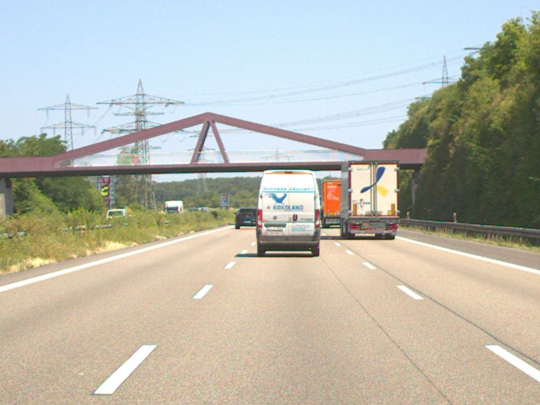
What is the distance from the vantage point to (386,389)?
16.9m

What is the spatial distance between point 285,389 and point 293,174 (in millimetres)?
46392

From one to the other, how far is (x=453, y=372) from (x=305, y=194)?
44.5m

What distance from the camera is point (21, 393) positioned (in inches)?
650

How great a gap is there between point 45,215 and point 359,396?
156 ft

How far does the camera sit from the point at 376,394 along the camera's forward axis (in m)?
16.6

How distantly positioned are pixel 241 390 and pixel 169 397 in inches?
36.9

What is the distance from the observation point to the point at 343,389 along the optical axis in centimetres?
1690

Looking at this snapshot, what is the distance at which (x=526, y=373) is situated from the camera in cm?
1849

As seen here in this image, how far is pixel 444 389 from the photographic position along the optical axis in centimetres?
1695

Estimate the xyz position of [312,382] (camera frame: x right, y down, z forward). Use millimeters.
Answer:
(369, 1557, 17675)

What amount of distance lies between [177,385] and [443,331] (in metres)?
7.95

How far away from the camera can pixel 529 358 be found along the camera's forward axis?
67.0 feet

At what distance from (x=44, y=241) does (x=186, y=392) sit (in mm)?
41373

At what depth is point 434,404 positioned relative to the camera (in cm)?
1562

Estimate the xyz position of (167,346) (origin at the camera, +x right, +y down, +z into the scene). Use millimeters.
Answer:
(-1107, 1544, 21973)

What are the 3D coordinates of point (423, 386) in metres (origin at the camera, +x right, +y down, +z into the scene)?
(1.31, 1.56, 17.24)

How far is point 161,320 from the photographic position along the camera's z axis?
2708 cm
